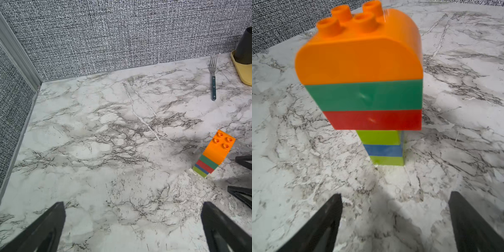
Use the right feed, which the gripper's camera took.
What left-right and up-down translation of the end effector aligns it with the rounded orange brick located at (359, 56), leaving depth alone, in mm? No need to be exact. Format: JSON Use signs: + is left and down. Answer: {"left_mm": 15, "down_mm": -84}
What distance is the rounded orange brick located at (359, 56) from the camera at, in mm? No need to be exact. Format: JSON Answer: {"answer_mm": 59}
